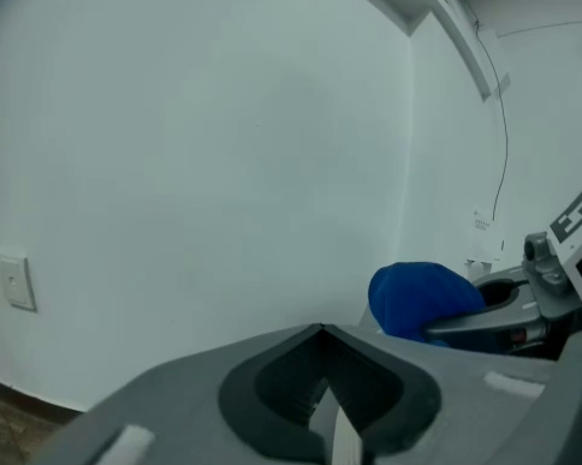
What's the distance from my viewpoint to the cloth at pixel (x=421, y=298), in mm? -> 129 millimetres
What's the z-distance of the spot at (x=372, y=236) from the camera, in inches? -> 16.3 inches
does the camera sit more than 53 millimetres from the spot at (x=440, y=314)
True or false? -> True
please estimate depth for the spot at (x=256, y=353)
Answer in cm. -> 7.2 centimetres
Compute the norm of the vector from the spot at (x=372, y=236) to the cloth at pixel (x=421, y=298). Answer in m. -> 0.301 metres
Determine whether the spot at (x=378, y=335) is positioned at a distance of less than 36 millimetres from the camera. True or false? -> False
